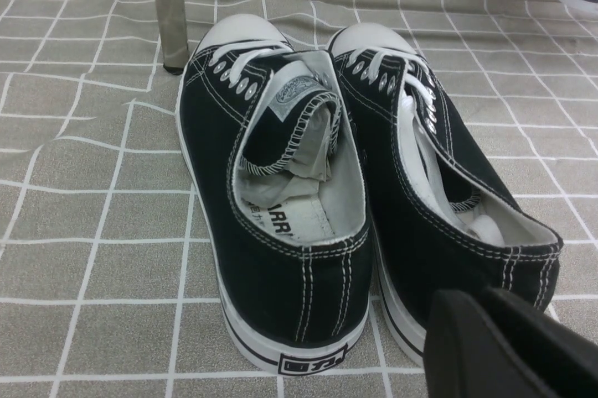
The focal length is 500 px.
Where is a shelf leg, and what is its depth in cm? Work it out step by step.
Location: (171, 33)
Opposite edges: (160, 38), (187, 35)
Span in the image = sqrt((187 - 160)**2 + (38 - 35)**2) = 27 px
Physical span ~ 2.0 cm
Depth = focal length * physical span / span in the image = 500 * 2.0 / 27 = 37.0 cm
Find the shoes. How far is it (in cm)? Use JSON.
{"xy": [286, 287], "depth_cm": 18.6}
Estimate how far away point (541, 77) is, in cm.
43.2
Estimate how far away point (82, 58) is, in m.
0.408
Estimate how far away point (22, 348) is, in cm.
22.6
